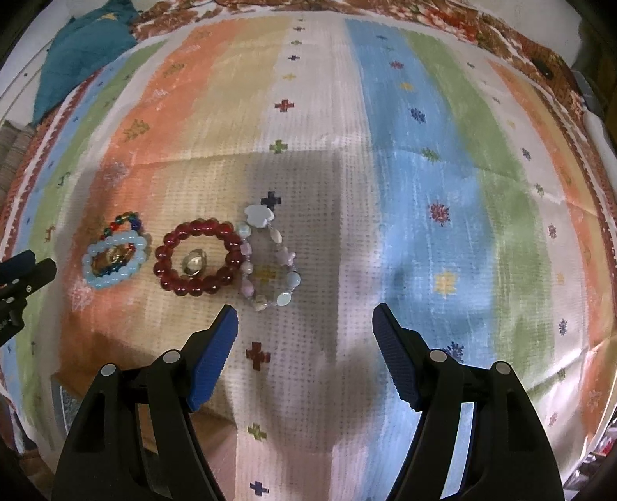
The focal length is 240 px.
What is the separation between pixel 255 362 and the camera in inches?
5.68

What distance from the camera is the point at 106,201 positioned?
0.606ft

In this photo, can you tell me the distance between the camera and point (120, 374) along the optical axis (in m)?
0.06

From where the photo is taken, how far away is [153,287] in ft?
0.53

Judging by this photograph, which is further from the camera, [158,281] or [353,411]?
[158,281]

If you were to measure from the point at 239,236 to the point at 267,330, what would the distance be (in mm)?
71

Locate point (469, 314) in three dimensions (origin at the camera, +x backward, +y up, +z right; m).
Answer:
(-0.153, -0.050, 0.127)

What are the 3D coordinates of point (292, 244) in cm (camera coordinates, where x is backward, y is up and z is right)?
(-16.9, 0.4, -1.1)

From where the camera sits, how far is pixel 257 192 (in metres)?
0.18

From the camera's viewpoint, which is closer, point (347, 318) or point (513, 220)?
point (347, 318)

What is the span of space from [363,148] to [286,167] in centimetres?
7.0

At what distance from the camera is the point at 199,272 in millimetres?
166

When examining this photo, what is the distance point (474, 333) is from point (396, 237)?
103 millimetres

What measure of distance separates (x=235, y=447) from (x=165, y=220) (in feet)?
0.62

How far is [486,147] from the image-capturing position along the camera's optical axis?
7.97 inches

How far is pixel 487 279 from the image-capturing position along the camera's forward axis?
16.1cm

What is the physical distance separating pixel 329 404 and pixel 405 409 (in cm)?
5.4

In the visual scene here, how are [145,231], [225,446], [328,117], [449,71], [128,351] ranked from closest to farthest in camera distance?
[225,446] < [128,351] < [145,231] < [328,117] < [449,71]

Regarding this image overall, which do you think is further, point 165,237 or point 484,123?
point 484,123

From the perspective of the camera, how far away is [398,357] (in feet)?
0.27

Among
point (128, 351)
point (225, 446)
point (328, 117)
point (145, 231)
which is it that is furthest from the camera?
point (328, 117)

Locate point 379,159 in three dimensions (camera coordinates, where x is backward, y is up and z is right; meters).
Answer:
(-0.189, 0.078, 0.060)

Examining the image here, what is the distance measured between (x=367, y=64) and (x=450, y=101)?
4.71 inches
